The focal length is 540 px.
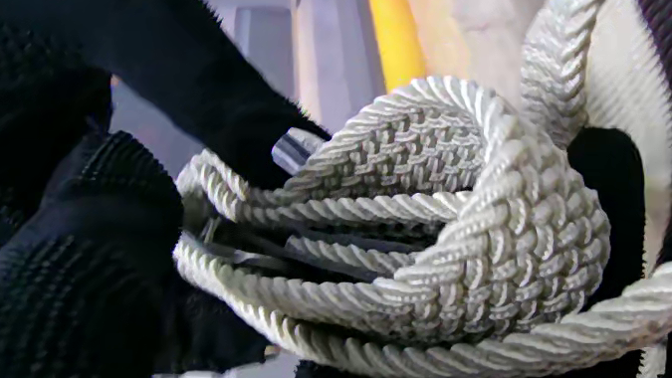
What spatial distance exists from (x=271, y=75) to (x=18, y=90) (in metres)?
0.575

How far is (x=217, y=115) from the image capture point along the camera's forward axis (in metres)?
0.127

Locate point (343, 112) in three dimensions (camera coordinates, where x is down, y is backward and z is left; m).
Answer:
(-0.091, -0.663, -0.012)

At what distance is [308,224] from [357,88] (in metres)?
0.604

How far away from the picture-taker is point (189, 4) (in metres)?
0.131

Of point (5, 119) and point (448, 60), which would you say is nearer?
point (5, 119)

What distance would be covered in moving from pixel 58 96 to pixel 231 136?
0.047m

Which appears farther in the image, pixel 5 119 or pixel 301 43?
pixel 301 43

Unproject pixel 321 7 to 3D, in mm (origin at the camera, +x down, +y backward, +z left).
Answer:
(-261, -801, 18)

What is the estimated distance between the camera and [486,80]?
46.7 cm

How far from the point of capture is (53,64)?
0.442 feet

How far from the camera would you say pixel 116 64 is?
0.426ft

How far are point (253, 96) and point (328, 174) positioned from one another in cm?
3.3

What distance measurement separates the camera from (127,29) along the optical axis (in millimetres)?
126

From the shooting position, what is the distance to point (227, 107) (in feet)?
0.418

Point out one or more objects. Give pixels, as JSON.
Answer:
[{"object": "coil", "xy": [435, 234]}]

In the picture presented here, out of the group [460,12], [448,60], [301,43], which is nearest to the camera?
[460,12]

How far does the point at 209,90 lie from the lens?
0.418 feet
